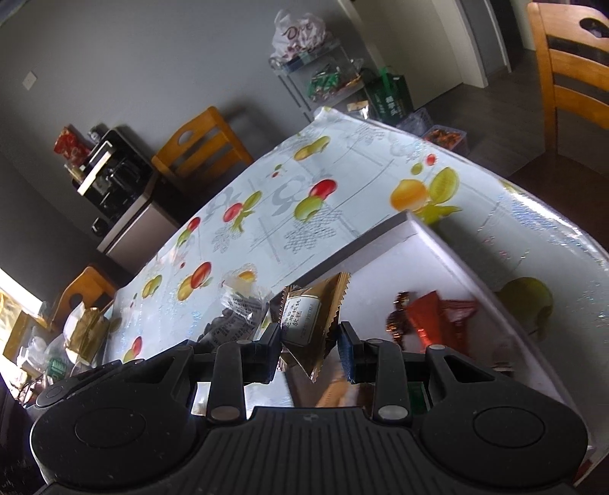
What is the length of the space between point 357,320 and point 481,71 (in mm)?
2380

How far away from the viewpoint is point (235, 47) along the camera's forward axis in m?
1.095

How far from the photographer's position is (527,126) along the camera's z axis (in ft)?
3.985

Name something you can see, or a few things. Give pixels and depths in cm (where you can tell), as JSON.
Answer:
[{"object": "box", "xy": [385, 232], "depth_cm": 30.9}, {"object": "dark twisted candy", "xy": [398, 319], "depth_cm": 25.1}, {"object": "clear packet", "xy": [239, 305]}, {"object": "orange-red wrapper", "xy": [429, 313], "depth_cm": 21.5}]

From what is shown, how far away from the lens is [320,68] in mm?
1221

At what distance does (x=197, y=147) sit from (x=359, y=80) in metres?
0.905

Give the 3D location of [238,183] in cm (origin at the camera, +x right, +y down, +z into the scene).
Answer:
(-18.2, -19.4, 67.9)

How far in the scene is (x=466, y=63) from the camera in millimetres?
1588

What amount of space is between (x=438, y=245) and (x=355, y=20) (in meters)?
1.631

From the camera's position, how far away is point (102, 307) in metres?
0.770

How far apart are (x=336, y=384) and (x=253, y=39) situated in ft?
5.038

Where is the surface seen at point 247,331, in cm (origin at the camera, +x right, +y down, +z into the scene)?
(-5.0, 5.6, 21.5)

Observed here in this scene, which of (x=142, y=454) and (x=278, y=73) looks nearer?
(x=142, y=454)

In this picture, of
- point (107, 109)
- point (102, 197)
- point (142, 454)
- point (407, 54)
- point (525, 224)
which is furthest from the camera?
point (407, 54)

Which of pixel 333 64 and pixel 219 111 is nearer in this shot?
pixel 333 64

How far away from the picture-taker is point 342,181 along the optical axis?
17.81 inches

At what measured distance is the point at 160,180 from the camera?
1.288 meters

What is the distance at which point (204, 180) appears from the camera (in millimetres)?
1392
